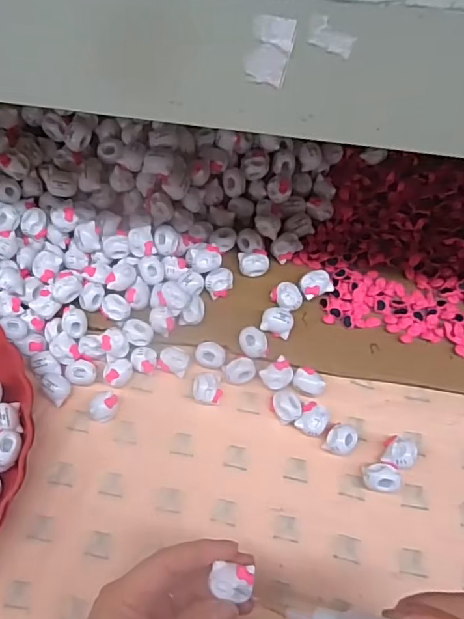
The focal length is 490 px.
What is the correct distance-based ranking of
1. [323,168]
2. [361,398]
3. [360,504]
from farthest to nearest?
[323,168] → [361,398] → [360,504]

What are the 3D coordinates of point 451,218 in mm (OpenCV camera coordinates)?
(197, -80, 502)

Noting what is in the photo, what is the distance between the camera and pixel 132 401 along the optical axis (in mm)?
391

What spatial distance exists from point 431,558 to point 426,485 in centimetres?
5.2

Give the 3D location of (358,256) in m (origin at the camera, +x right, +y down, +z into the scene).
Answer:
(0.109, -0.045, 0.471)

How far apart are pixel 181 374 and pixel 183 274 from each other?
86 millimetres

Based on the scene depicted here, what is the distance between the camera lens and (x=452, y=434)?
0.412m

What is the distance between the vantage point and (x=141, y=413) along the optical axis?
38.6cm

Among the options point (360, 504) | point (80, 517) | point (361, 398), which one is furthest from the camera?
point (361, 398)

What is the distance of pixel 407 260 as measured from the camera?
1.560 ft

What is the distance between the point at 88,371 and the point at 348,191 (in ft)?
0.972

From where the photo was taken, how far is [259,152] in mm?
485

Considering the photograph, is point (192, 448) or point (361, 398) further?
point (361, 398)

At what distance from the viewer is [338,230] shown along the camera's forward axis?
0.481 m

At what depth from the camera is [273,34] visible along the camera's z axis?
208 millimetres

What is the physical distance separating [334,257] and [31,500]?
0.330m

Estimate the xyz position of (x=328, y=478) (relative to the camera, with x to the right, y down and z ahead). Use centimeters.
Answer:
(7.2, 13.2, 38.2)

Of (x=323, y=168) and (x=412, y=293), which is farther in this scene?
(x=323, y=168)

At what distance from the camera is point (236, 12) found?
20.1 cm

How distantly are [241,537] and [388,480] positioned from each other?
115mm

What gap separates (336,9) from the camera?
20.0 cm

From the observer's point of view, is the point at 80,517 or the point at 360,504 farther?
the point at 360,504
